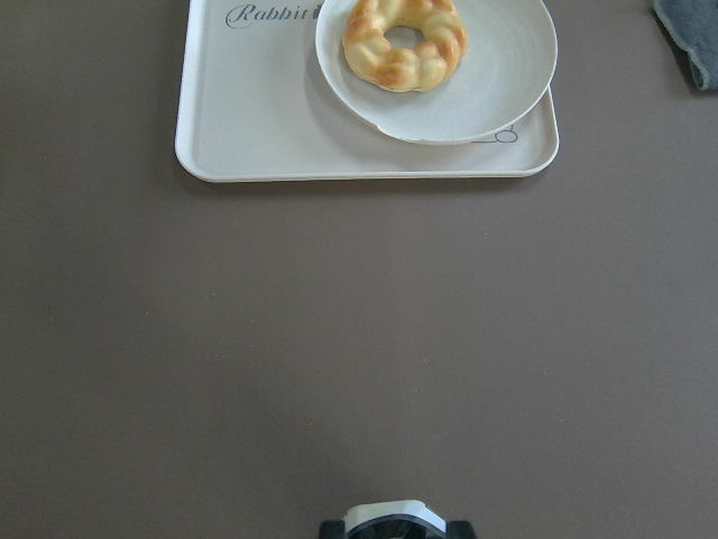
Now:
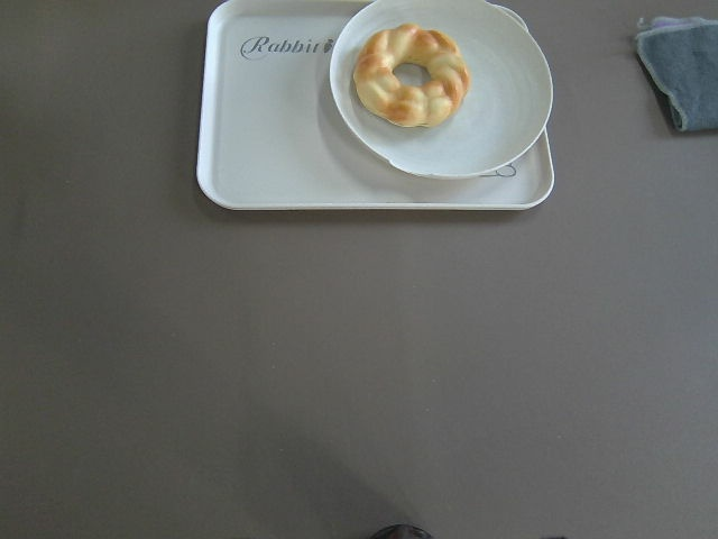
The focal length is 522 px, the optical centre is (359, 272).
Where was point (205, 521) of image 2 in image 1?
[178, 507]
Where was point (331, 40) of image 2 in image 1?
[320, 6]
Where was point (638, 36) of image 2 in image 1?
out of view
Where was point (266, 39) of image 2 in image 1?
[252, 7]
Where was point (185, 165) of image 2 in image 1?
[167, 138]
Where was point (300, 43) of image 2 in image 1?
[287, 10]
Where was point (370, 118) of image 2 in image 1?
[360, 84]
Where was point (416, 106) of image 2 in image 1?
[408, 68]
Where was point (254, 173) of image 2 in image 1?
[236, 144]
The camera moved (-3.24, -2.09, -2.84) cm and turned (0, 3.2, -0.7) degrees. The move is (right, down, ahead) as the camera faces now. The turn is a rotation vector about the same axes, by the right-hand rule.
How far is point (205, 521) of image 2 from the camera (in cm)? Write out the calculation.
In image 1: (178, 507)
Lens distortion: small
Without the rotation = (178, 507) rotated by (0, -3.2, 0.7) degrees = (142, 510)
Disparity in x = 142 − 205 = -63 px
Pixels from centre = 142 − 359 = -217 px
Depth = (focal length × move right − pixels from centre × move ahead) / disparity = (522 × (-3.24) − (-217) × (-2.84)) / (-63) = (-1691.28 − 616.28) / (-63) = -2307.56 / (-63) = 36.6 cm
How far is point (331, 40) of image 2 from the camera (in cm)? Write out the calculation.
In image 1: (320, 6)
Lens distortion: small
Without the rotation = (320, 6) rotated by (0, -3.2, 0.7) degrees = (294, 4)
Disparity in x = 294 − 331 = -37 px
Pixels from centre = 294 − 359 = -65 px
Depth = (focal length × move right − pixels from centre × move ahead) / disparity = (522 × (-3.24) − (-65) × (-2.84)) / (-37) = (-1691.28 − 184.6) / (-37) = -1875.88 / (-37) = 50.7 cm
